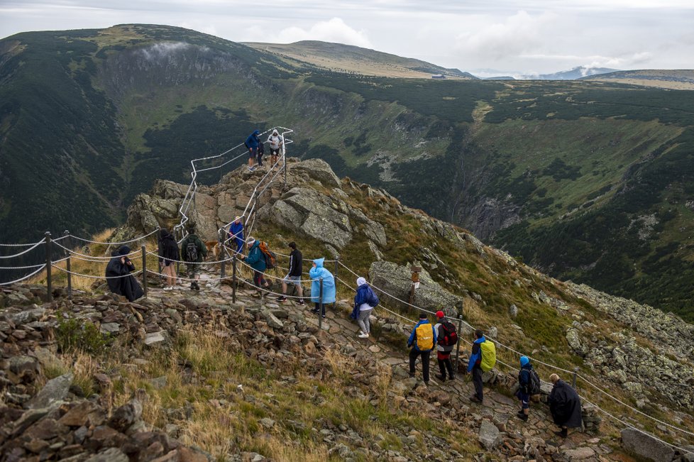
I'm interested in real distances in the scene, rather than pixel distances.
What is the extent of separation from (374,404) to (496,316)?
12867 mm

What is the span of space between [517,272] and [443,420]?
21.1 metres

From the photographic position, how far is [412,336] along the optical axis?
11.8m

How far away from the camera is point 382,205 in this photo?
27828 mm

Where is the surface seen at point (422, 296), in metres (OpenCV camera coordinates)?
(3.16, 2.73, 17.62)

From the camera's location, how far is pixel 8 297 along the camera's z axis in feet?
30.8

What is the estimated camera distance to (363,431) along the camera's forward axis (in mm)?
8352

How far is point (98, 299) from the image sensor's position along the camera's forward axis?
32.9 ft

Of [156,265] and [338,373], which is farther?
[156,265]

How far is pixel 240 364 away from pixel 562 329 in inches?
710

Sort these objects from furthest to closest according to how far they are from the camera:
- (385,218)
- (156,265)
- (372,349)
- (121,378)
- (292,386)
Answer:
(385,218) > (156,265) > (372,349) > (292,386) > (121,378)

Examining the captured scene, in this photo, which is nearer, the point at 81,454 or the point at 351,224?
the point at 81,454

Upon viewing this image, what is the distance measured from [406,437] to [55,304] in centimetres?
795

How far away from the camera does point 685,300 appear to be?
47.5m

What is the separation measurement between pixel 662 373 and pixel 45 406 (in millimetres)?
24428

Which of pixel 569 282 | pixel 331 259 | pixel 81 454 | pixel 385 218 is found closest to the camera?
pixel 81 454

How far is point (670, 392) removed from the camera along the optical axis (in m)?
18.9

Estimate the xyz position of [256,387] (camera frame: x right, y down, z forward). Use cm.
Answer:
(-191, 330, 891)

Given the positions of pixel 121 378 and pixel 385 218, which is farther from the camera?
pixel 385 218

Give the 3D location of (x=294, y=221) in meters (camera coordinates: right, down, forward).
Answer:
(-2.68, -0.50, 21.38)

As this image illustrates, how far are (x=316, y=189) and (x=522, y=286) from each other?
1396 centimetres

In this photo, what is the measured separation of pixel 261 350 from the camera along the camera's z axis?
10453mm

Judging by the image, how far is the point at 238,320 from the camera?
11219 millimetres
